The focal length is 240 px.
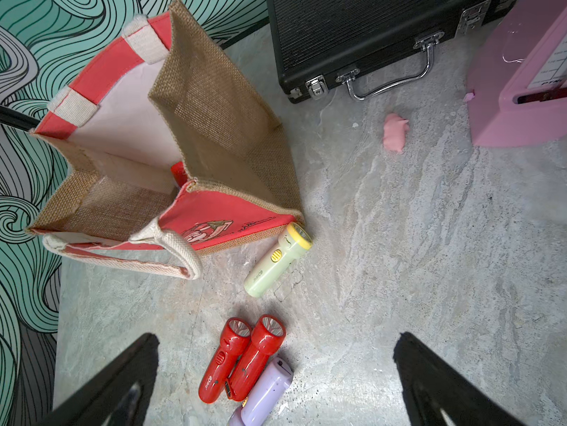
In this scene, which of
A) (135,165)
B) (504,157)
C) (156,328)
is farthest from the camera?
(156,328)

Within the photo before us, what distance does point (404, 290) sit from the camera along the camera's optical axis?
32.1 centimetres

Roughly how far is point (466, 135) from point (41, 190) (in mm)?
972

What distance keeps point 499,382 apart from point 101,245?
18.79 inches

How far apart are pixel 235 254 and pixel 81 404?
357 millimetres

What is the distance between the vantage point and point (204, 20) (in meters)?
0.482

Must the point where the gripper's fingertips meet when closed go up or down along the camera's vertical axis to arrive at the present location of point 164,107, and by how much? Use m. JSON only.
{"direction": "up", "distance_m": 0.138}

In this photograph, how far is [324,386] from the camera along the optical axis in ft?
1.113

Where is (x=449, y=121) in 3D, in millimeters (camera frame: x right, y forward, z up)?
(219, 329, 113)

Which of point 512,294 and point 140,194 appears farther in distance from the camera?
point 140,194

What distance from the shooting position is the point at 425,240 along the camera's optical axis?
12.63 inches

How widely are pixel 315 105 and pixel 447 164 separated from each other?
208mm

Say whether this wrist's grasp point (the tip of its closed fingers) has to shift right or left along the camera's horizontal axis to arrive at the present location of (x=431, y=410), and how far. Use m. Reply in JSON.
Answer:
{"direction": "right", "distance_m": 0.053}

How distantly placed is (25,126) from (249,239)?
744 mm

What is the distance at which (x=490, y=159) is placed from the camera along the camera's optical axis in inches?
12.16

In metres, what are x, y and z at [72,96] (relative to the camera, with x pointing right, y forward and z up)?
(-0.247, 0.262, 0.126)

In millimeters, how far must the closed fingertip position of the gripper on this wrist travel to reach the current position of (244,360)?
303

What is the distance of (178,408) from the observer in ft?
1.359

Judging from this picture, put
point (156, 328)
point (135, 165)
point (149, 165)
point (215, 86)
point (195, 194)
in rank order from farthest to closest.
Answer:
1. point (156, 328)
2. point (149, 165)
3. point (135, 165)
4. point (215, 86)
5. point (195, 194)

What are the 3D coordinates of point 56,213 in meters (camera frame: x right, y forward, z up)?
(-0.254, 0.251, 0.000)

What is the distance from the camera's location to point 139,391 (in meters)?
0.084

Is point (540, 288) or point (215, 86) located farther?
point (540, 288)

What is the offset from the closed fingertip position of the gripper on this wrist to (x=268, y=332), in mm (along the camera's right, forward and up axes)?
(-17, 242, -107)

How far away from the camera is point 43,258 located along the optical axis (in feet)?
2.016

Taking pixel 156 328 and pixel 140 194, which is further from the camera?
pixel 156 328

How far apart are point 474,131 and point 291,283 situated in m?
0.303

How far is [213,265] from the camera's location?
429mm
